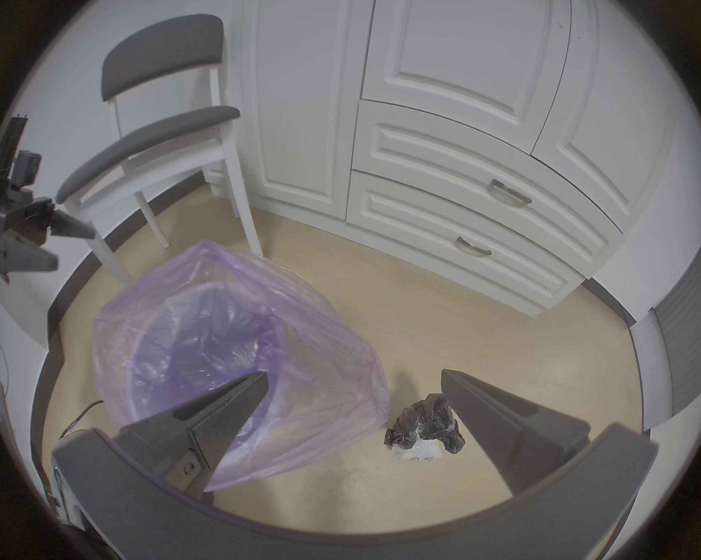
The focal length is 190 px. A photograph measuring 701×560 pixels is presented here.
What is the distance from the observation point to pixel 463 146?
1.040ft

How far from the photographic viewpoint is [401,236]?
569 mm

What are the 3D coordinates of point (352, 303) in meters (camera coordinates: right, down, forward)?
(0.006, 0.063, 0.521)

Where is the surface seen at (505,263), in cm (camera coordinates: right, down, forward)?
(45.9, -4.9, 46.1)

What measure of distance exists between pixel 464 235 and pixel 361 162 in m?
0.343

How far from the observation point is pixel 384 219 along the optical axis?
1.818ft

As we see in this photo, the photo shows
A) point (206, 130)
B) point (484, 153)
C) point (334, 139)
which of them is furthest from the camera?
point (334, 139)

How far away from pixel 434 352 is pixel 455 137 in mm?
509

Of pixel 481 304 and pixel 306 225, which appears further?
pixel 306 225

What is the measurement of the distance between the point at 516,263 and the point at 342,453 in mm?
651

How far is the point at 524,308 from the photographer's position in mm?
536

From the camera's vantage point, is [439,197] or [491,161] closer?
[491,161]

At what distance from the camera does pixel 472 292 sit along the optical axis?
0.590 meters

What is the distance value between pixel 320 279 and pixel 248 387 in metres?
0.494

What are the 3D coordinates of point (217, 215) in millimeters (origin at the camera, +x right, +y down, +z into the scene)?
(-598, -291, 719)

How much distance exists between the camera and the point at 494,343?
476mm

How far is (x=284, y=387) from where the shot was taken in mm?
166

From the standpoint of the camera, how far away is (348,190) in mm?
530

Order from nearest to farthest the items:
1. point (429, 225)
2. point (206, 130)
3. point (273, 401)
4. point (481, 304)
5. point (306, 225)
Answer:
point (273, 401) < point (206, 130) < point (429, 225) < point (481, 304) < point (306, 225)

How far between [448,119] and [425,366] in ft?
1.864

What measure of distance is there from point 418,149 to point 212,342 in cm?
55.0

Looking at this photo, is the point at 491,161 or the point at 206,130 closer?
the point at 206,130

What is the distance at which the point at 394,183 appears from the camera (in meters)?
0.457
